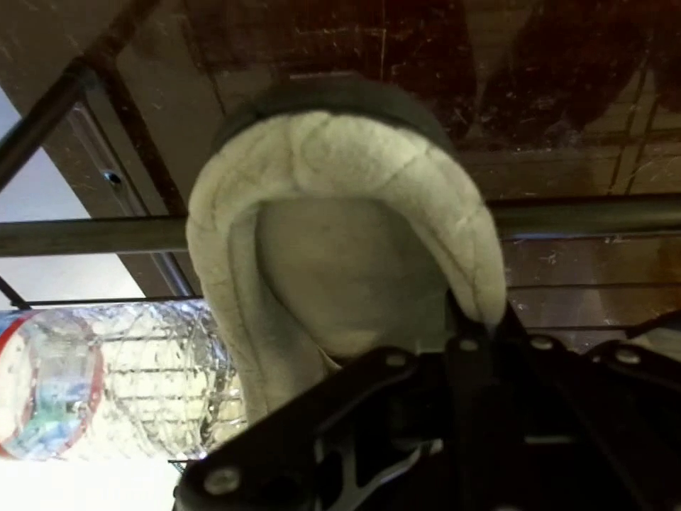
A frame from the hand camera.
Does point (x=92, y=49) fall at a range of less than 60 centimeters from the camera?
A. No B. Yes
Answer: B
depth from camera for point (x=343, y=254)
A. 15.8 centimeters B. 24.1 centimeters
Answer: A
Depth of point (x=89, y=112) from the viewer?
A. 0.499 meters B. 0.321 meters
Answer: B
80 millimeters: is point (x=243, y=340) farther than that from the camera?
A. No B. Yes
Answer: B
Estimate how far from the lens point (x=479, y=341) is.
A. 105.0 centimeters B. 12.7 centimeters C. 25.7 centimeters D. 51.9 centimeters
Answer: B
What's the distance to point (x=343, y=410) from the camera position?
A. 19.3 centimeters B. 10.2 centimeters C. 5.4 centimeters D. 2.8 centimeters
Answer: B
